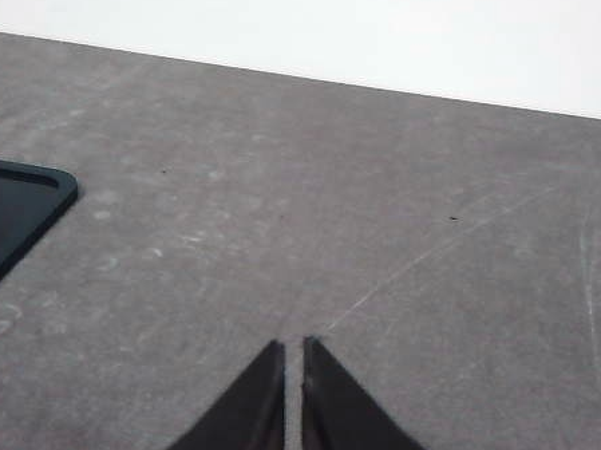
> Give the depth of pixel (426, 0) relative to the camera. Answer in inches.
25.9
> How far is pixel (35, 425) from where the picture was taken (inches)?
10.3
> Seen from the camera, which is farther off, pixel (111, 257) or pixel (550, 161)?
pixel (550, 161)
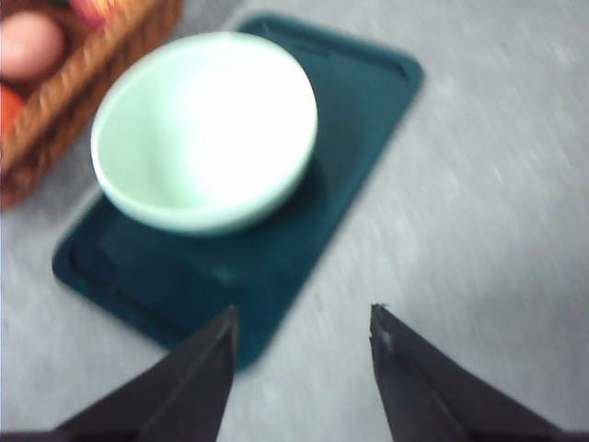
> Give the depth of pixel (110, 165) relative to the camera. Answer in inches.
9.7
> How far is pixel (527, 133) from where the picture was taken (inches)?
11.2
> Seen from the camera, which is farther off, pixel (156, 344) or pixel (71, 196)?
pixel (71, 196)
